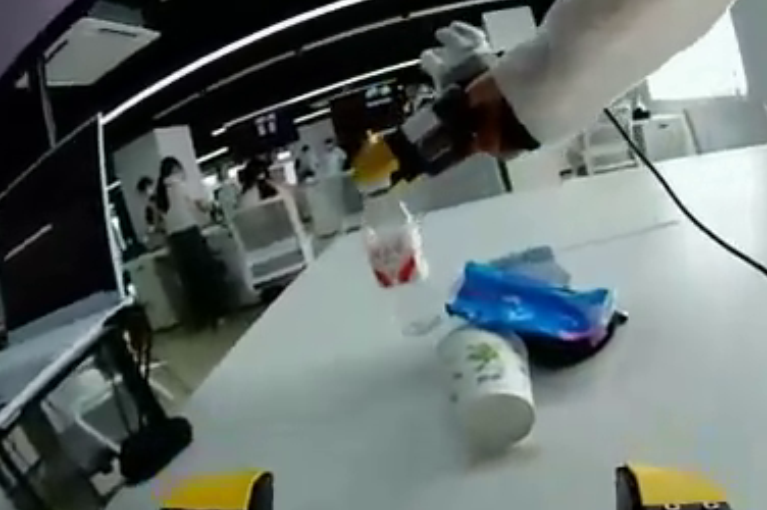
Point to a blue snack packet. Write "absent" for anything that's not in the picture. column 531, row 304
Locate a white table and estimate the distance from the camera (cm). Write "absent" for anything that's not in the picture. column 739, row 349, 29.9 centimetres
